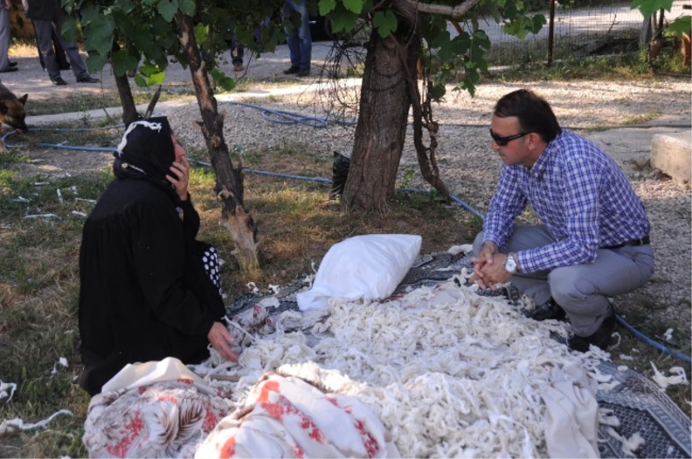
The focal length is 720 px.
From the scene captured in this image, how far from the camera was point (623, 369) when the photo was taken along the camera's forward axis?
3.09 metres

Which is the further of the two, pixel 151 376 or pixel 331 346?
pixel 331 346

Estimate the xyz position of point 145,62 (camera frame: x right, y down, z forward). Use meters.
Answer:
(-1.14, -0.95, 4.05)

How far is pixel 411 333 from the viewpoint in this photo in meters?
3.27

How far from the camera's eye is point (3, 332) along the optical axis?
3.74 metres

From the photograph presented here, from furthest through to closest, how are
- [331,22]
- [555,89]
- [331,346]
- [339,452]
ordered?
[555,89] > [331,22] > [331,346] > [339,452]

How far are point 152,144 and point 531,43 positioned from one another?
11252mm

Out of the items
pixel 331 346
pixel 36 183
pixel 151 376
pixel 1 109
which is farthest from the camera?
pixel 1 109

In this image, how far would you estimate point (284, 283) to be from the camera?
421cm

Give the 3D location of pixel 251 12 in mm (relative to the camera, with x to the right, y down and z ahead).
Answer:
(-610, -1392, 4605)

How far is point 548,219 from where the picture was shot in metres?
3.51

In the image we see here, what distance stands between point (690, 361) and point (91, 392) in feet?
8.56

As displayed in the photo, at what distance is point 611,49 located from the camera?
1197cm

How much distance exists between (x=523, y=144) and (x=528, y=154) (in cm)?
6

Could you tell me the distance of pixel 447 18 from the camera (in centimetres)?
436

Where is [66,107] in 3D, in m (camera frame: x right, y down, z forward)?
(-3.87, -1.69, 9.88)

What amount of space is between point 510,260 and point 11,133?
684cm

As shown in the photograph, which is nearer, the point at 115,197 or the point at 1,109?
the point at 115,197

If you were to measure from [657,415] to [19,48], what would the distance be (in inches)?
626

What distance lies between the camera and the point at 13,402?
3121 mm

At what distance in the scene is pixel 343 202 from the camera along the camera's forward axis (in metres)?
5.06

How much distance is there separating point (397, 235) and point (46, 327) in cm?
198

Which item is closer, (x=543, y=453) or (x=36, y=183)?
(x=543, y=453)
